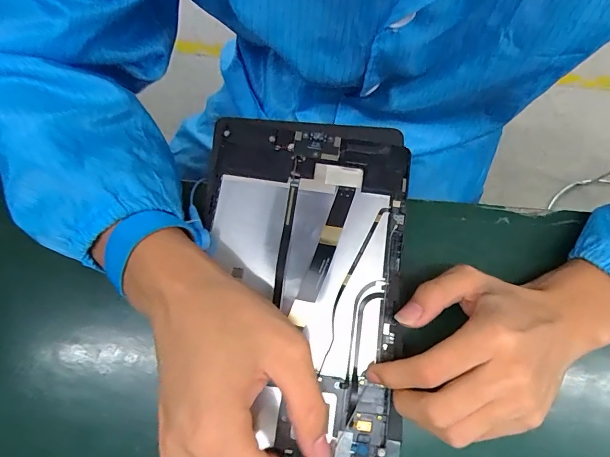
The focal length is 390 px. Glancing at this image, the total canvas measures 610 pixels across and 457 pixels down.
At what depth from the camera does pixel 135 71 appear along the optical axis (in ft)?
1.124

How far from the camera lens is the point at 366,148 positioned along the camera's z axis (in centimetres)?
30.8

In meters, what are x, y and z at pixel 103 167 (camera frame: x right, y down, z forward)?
(-0.126, -0.039, 0.256)

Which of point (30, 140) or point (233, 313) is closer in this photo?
point (233, 313)

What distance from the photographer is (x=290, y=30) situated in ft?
0.934

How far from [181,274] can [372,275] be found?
134mm

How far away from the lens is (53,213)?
0.251m

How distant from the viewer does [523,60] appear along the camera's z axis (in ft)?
0.883

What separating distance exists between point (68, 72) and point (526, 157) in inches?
47.80

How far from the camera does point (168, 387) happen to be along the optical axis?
0.204 meters

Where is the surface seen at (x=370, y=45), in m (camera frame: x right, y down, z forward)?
(0.048, -0.131, 0.279)

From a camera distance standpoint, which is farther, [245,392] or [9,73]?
[9,73]

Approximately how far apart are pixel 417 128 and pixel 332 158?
153mm

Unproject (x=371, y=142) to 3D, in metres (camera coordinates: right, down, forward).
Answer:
(0.054, -0.069, 0.309)

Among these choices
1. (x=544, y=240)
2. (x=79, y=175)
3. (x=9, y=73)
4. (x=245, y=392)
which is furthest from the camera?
(x=544, y=240)

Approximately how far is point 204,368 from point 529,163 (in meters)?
1.232

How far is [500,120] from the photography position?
14.23 inches

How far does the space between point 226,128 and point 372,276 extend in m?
0.164

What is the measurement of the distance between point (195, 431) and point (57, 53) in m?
0.268

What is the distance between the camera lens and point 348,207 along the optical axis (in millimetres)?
298

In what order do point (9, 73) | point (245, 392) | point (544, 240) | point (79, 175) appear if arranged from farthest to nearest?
point (544, 240), point (9, 73), point (79, 175), point (245, 392)

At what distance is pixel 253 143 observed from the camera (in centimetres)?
31.1
